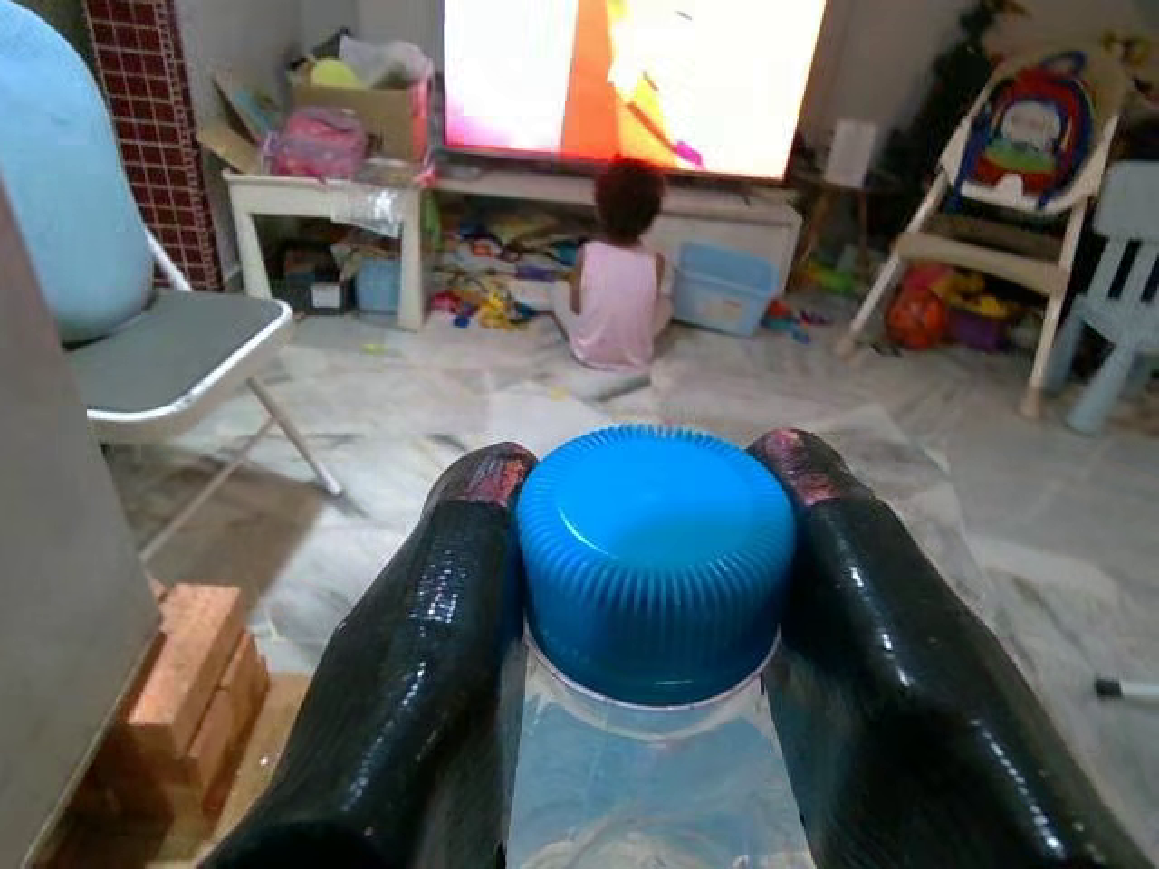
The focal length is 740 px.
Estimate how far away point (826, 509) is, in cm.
7.4
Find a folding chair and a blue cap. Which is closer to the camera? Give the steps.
Folding chair: at (174, 353), depth ~ 102.4 cm
Blue cap: at (654, 551), depth ~ 6.8 cm
Depths: 6.8 < 102.4
Closer: blue cap
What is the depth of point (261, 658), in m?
1.025
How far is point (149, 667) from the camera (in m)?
0.846
